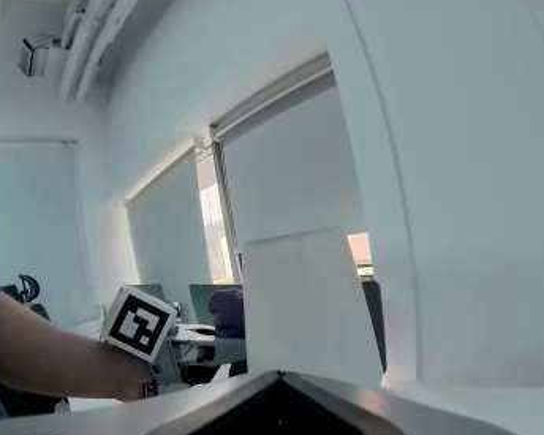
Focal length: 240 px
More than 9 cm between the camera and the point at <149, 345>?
yes
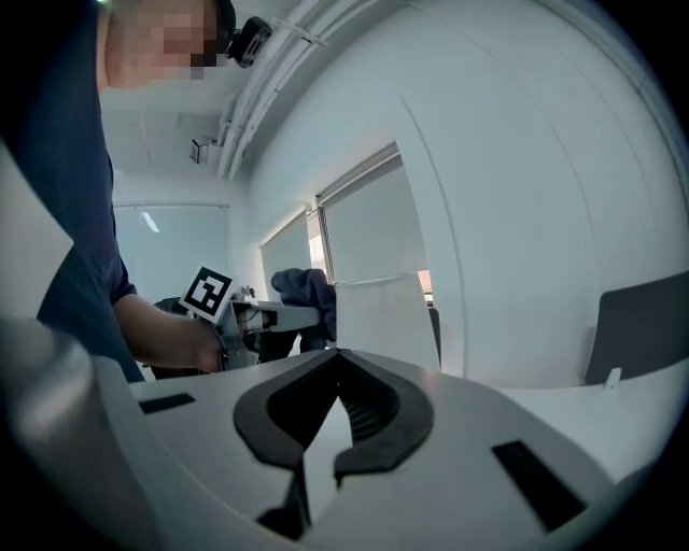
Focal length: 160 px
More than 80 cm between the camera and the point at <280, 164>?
yes
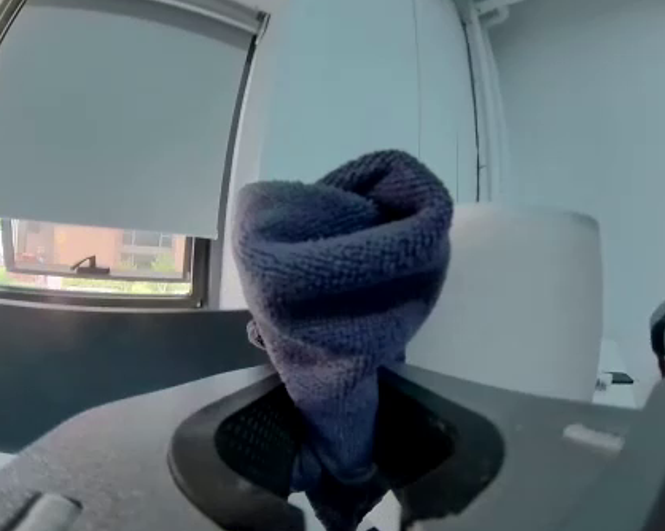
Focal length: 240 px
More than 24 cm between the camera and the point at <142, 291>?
yes
